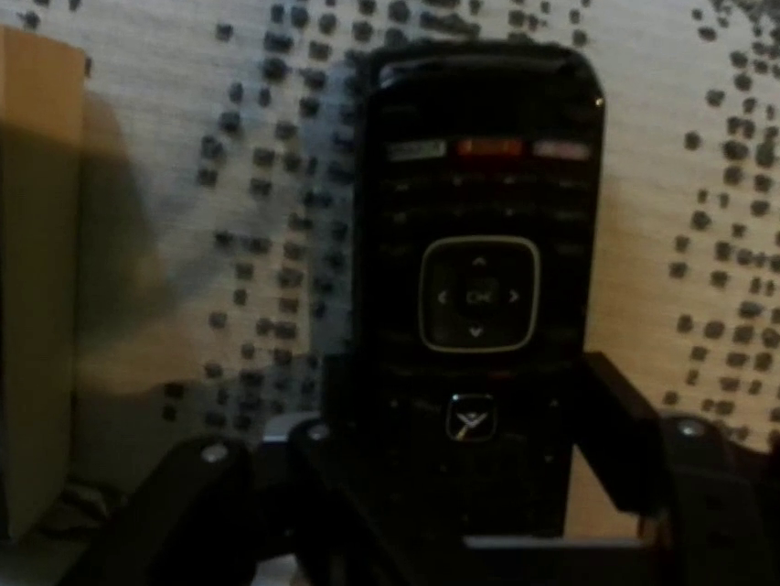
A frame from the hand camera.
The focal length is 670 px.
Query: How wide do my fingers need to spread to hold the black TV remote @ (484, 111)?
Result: 5.2 cm
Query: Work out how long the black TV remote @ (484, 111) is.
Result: 10.4 cm
